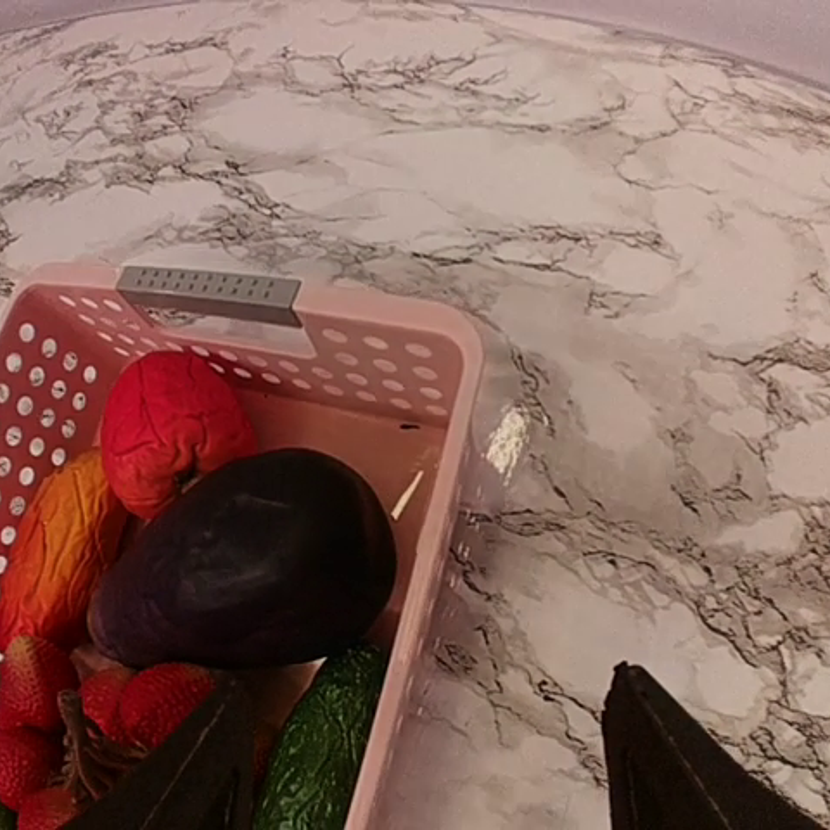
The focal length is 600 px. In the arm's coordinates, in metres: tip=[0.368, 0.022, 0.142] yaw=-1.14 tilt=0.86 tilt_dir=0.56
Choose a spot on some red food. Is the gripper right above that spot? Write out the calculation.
Red food: at (175, 424)
Where the gripper would land: (470, 673)
Error right in the image ≈ -0.100 m
Error up in the image ≈ 0.088 m
Image right, in the arm's axes = (cos(yaw), sin(yaw)) = (cos(-1.14), sin(-1.14)) = (0.418, -0.909)
Image up, in the arm's axes = (-sin(yaw), cos(yaw)) = (0.909, 0.418)
Move = error right × image right + error up × image up = -0.100 × (0.418, -0.909) + 0.088 × (0.909, 0.418) = (0.038, 0.128) m
Goal = tip + move = (0.368, 0.022) + (0.038, 0.128) = (0.406, 0.150) m
Length of the move = √(0.038² + 0.128²) = 0.134 m
Lined up (within 0.02 m)? 0.134 ≥ 0.02, so no
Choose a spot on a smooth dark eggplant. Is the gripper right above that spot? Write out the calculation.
Smooth dark eggplant: at (267, 569)
Where the gripper would land: (470, 673)
Error right in the image ≈ -0.055 m
Error up in the image ≈ 0.034 m
Image right, in the arm's axes = (cos(yaw), sin(yaw)) = (cos(-1.14), sin(-1.14)) = (0.418, -0.909)
Image up, in the arm's axes = (-sin(yaw), cos(yaw)) = (0.909, 0.418)
Move = error right × image right + error up × image up = -0.055 × (0.418, -0.909) + 0.034 × (0.909, 0.418) = (0.008, 0.064) m
Goal = tip + move = (0.368, 0.022) + (0.008, 0.064) = (0.376, 0.086) m
Length of the move = √(0.008² + 0.064²) = 0.064 m
Lined up (within 0.02 m)? 0.064 ≥ 0.02, so no
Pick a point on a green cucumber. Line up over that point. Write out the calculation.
Green cucumber: at (324, 735)
Where the gripper would land: (470, 673)
Error right in the image ≈ -0.048 m
Error up in the image ≈ -0.021 m
Image right, in the arm's axes = (cos(yaw), sin(yaw)) = (cos(-1.14), sin(-1.14)) = (0.418, -0.909)
Image up, in the arm's axes = (-sin(yaw), cos(yaw)) = (0.909, 0.418)
Move = error right × image right + error up × image up = -0.048 × (0.418, -0.909) + (-0.021) × (0.909, 0.418) = (-0.039, 0.035) m
Goal = tip + move = (0.368, 0.022) + (-0.039, 0.035) = (0.329, 0.057) m
Length of the move = √((-0.039)² + 0.035²) = 0.052 m
Already lined up (within 0.02 m)? 0.052 ≥ 0.02, so no
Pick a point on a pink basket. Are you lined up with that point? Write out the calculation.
Pink basket: at (358, 376)
Where the gripper would land: (470, 673)
Error right in the image ≈ -0.035 m
Error up in the image ≈ 0.110 m
Image right, in the arm's axes = (cos(yaw), sin(yaw)) = (cos(-1.14), sin(-1.14)) = (0.418, -0.909)
Image up, in the arm's axes = (-sin(yaw), cos(yaw)) = (0.909, 0.418)
Move = error right × image right + error up × image up = -0.035 × (0.418, -0.909) + 0.110 × (0.909, 0.418) = (0.085, 0.078) m
Goal = tip + move = (0.368, 0.022) + (0.085, 0.078) = (0.453, 0.100) m
Length of the move = √(0.085² + 0.078²) = 0.115 m
Lined up (within 0.02 m)? 0.115 ≥ 0.02, so no
